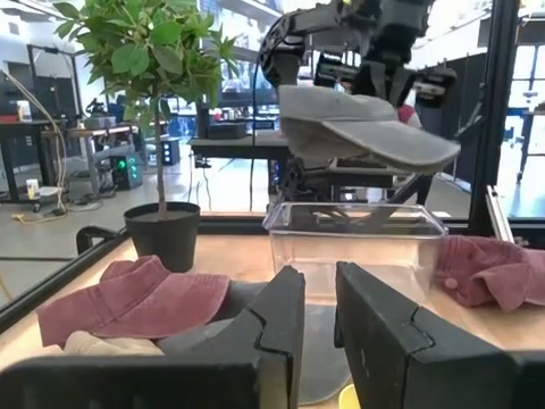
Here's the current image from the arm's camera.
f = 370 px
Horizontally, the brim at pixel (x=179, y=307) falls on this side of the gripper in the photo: left
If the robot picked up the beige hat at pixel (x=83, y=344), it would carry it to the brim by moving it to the right in the frame.
